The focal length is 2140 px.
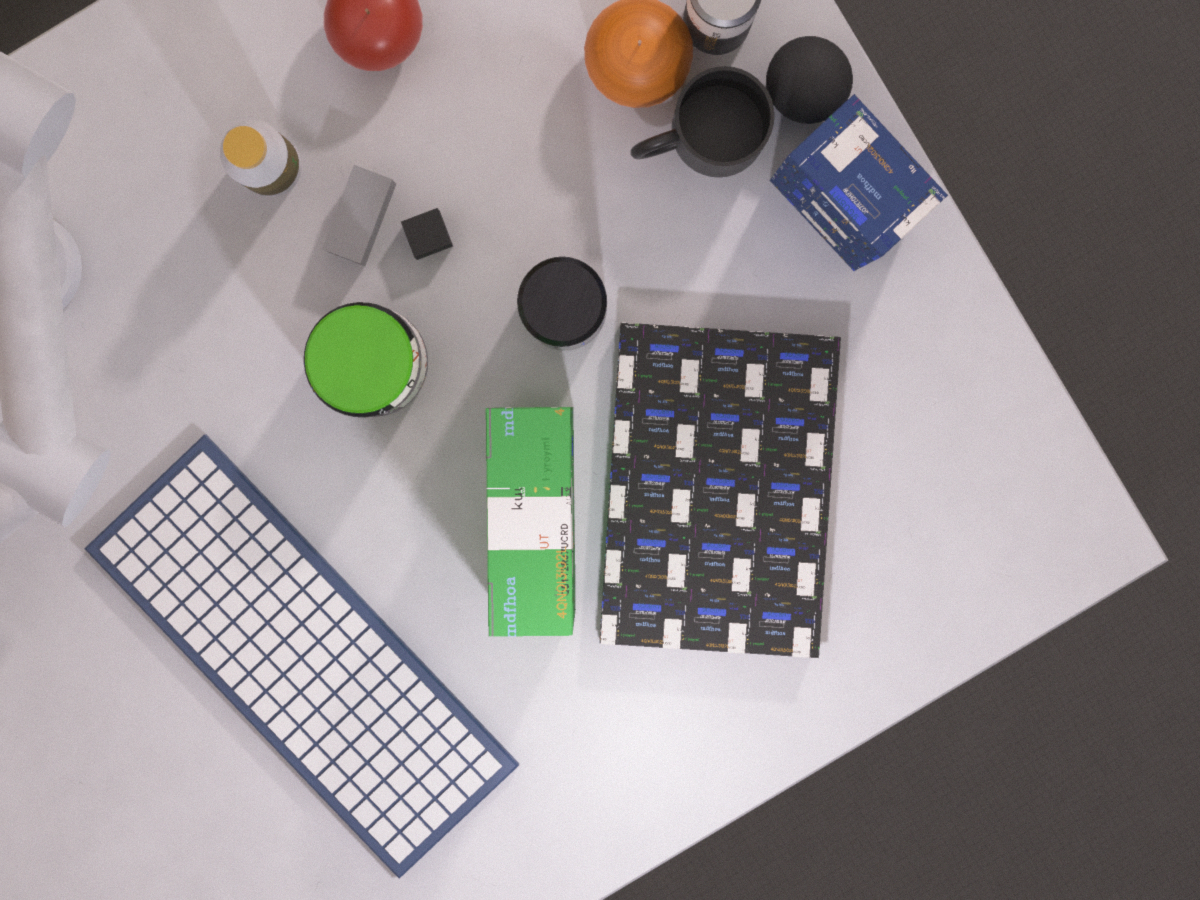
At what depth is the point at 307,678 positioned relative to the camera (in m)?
1.675

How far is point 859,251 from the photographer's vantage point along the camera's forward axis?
158.2cm

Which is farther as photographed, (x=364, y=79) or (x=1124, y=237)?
(x=1124, y=237)

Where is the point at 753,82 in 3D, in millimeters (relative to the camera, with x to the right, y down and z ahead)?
(115, -276, 1609)

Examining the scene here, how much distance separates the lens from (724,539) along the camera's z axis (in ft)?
5.454

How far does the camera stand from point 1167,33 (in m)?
2.333

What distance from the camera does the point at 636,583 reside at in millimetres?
1663

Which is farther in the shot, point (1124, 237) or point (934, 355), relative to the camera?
point (1124, 237)

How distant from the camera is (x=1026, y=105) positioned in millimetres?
2335

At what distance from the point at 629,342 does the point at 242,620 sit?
372 mm

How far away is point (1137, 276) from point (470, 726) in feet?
3.399

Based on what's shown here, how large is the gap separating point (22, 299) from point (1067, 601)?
82.6 centimetres

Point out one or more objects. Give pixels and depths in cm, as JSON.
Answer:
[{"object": "block", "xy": [359, 215], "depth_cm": 165.0}, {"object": "jar", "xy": [365, 360], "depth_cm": 157.4}]

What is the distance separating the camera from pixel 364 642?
5.495ft

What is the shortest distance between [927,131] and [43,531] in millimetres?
1104

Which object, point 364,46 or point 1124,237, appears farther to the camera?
point 1124,237

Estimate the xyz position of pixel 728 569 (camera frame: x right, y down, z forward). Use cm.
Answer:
(10.0, 9.3, 166.3)

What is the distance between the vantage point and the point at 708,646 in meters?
1.664
